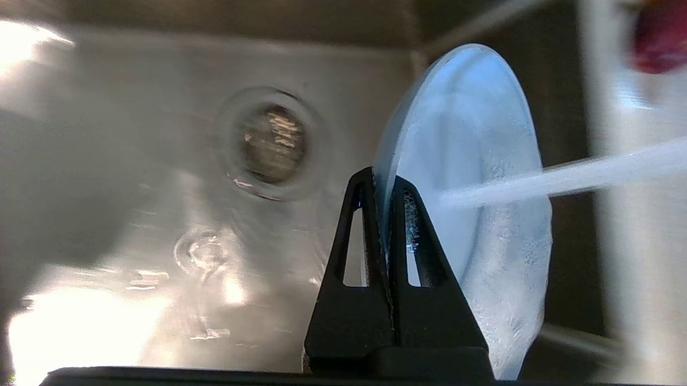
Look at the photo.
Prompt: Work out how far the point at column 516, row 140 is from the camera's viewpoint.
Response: 197 mm

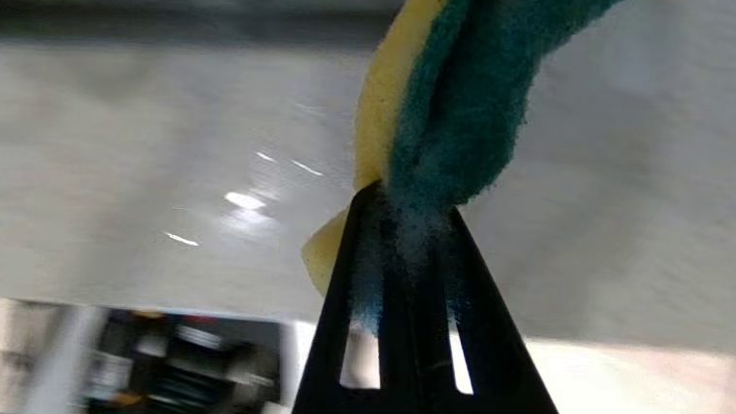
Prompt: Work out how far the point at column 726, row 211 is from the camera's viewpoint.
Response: 211 mm

